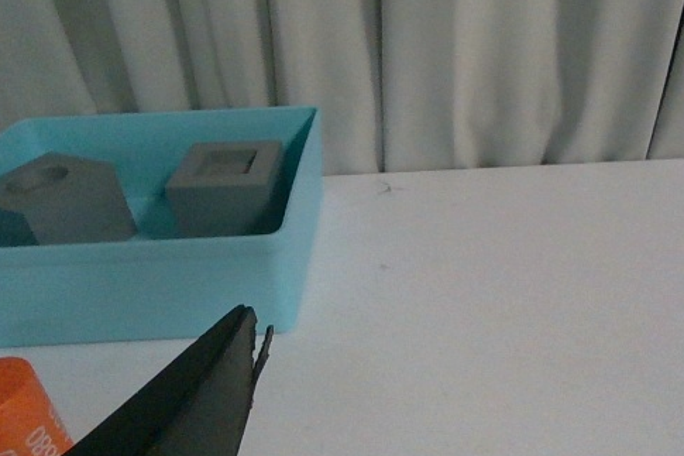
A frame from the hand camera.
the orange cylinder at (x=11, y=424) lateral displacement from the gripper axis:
left by 235 millimetres
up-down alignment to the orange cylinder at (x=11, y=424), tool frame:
down by 203 millimetres
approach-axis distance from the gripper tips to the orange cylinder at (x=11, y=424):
126 millimetres
